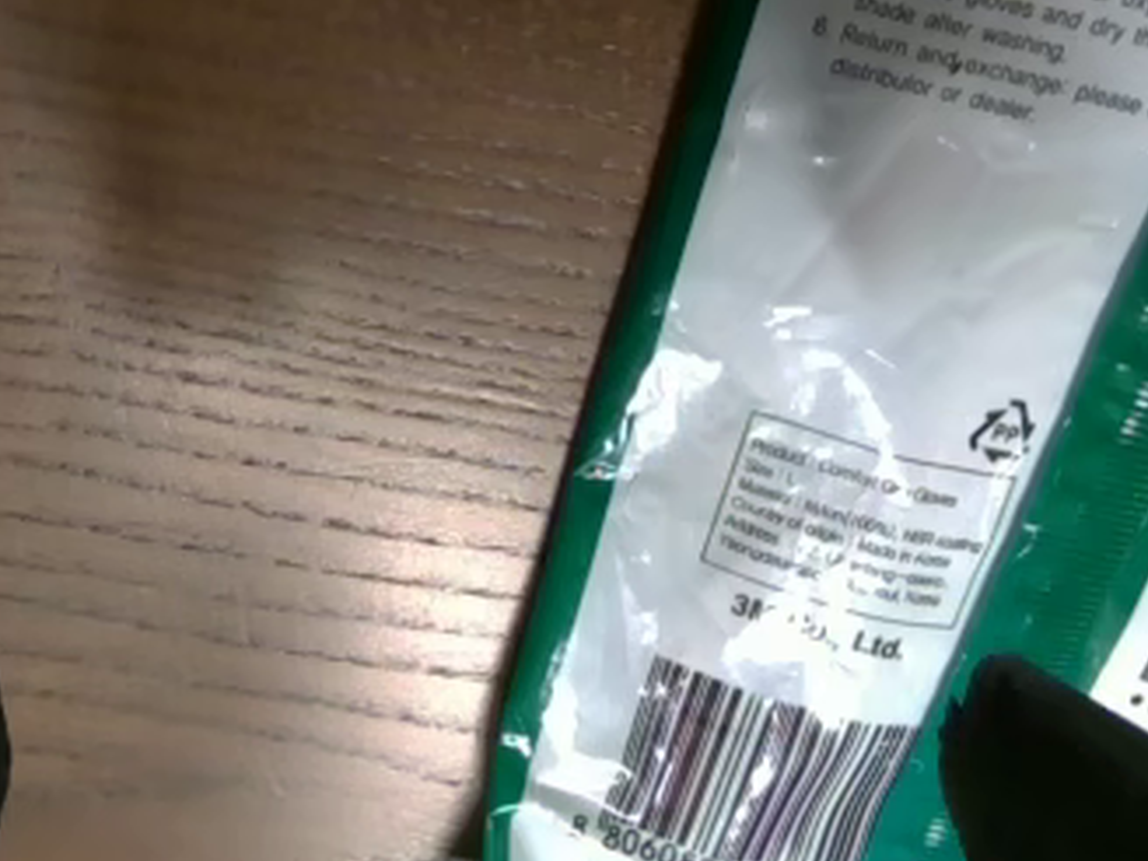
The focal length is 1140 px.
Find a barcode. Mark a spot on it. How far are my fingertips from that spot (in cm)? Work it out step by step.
Where the fingertips would meet: pixel (457, 716), depth: about 9.5 cm
Barcode: pixel (754, 785), depth: about 15.2 cm
Ahead = object depth - fingertip depth = 15.2 - 9.5 = 5.7 cm
Right of the fingertips: about 3.9 cm
Down from the fingertips: about 3.0 cm
Straight-line distance = sqrt(ahead^2 + right^2 + down^2) = sqrt(5.7^2 + 3.9^2 + 3.0^2) = 7.5 cm
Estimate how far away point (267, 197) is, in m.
0.135
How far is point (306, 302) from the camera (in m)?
0.140
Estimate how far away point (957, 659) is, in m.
0.144
